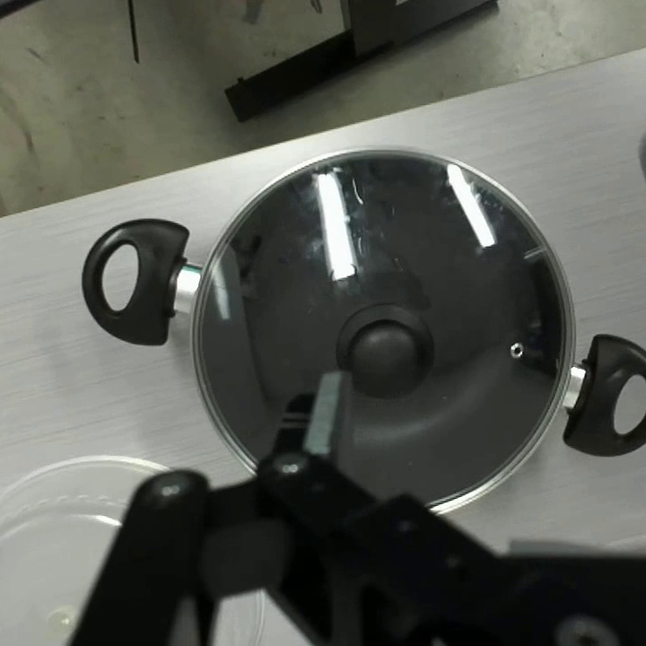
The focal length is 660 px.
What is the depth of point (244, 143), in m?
1.43
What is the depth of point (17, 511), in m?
0.52
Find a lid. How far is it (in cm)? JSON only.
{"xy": [382, 270], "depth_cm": 44.0}
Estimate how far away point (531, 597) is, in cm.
7.8
